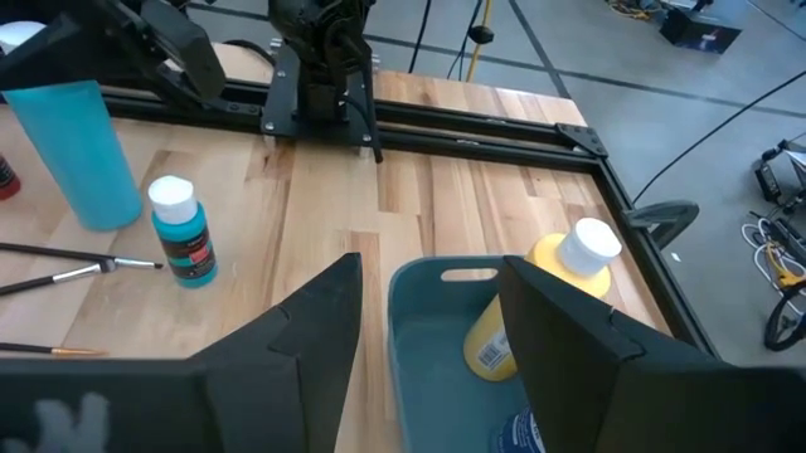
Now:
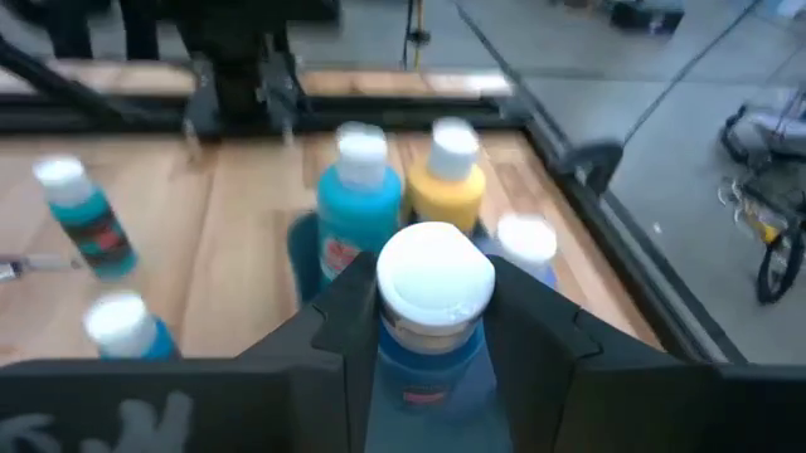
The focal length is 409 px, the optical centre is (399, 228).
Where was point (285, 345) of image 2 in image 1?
on the gripper
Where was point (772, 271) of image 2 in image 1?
[783, 317]
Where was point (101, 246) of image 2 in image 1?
[193, 260]
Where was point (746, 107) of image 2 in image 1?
[786, 144]
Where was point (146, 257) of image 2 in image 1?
[225, 268]
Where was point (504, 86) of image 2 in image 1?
[576, 115]
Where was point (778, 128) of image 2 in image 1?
out of view
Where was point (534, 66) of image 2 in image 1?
[577, 70]
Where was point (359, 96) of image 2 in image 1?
[431, 106]
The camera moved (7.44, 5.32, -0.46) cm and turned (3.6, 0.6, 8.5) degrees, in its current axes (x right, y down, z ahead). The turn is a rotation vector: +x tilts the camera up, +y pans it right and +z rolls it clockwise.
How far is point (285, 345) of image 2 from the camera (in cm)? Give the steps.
In image 1: it moves with the camera, so can't triangulate
Depth ≈ 6.2 cm
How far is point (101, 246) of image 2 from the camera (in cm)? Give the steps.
In image 1: (193, 260)
Lens distortion: small
Corrected for the turn = (193, 260) rotated by (-3.6, -0.6, -8.5) degrees = (195, 317)
Parallax in x = 195 - 101 = 94 px
Pixels from centre = 195 - 399 = -204 px
Depth = (focal length · move right - pixels from centre · move ahead) / parallax = (409 · 7.44 - (-204) · (-0.46)) / 94 = (3042.96 - 93.84) / 94 = 2949.12 / 94 = 31.4 cm
